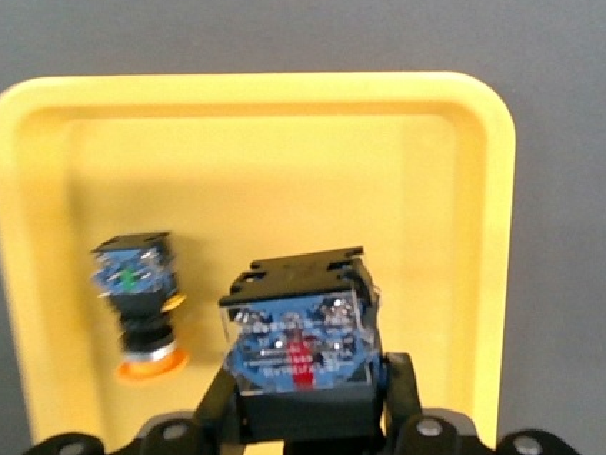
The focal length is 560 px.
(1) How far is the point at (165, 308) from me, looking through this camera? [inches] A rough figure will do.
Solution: ~12 in
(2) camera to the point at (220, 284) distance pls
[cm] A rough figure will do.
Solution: ~33 cm
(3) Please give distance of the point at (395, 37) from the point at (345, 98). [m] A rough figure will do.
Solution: ~0.05 m
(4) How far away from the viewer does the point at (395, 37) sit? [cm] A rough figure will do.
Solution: ~28 cm
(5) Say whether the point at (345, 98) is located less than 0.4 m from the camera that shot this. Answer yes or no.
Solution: Yes
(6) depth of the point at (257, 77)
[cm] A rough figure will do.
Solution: ~26 cm
